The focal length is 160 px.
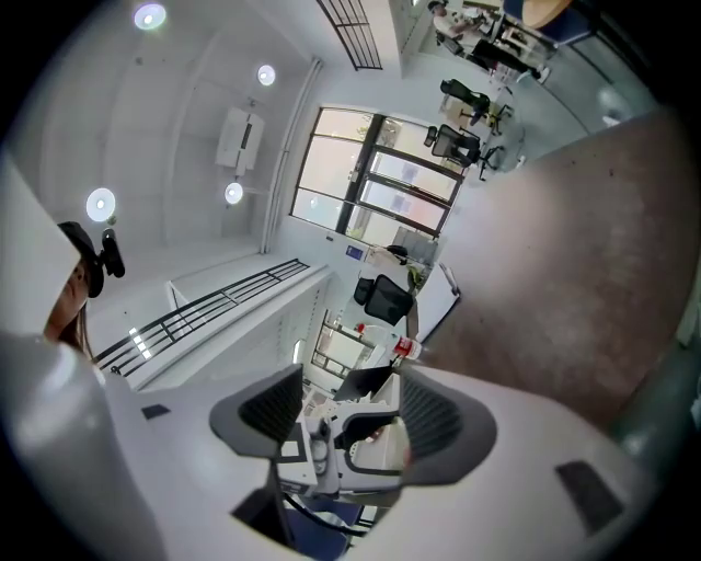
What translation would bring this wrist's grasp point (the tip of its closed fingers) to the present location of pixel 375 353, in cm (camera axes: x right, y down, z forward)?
(76.7, 225.5, 517.3)

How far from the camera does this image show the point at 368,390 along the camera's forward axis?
0.783 metres

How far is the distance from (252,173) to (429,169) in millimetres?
4724

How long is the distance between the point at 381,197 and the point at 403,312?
337.9 cm

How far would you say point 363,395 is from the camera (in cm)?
79.4

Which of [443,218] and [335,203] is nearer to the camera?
[443,218]

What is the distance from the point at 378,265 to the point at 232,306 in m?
3.227

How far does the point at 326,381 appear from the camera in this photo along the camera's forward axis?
669.1 cm

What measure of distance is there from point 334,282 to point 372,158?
3552 millimetres

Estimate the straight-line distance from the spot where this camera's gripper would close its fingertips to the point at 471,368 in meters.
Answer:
0.289

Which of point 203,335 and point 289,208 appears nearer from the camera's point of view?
point 203,335

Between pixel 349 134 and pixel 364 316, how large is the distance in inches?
195.68

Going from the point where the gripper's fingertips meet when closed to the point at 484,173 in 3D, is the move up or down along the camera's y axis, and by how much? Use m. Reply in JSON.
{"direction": "up", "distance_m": 1.858}

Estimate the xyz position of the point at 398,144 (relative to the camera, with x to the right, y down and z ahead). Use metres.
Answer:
(1.131, -3.480, 3.295)

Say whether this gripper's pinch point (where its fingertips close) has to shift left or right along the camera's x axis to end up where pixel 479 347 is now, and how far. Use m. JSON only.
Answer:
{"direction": "right", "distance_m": 0.246}

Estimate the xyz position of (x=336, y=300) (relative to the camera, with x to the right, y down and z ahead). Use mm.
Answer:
(-480, 502, 5042)

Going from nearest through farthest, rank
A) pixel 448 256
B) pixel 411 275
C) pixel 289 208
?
pixel 448 256 < pixel 411 275 < pixel 289 208

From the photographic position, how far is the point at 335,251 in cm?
452.3

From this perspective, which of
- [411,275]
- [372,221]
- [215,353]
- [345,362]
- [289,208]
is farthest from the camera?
[345,362]

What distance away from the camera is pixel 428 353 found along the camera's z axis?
1.465 feet

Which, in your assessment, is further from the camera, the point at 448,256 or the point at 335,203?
the point at 335,203

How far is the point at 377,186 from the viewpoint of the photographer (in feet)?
12.690

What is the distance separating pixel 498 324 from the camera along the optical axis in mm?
231

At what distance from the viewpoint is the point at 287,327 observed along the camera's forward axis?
367.4 cm

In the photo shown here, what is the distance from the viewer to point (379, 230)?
13.806 feet

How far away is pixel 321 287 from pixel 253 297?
248.5 cm

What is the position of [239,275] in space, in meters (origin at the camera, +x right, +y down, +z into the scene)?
(-2.750, -0.218, 3.567)
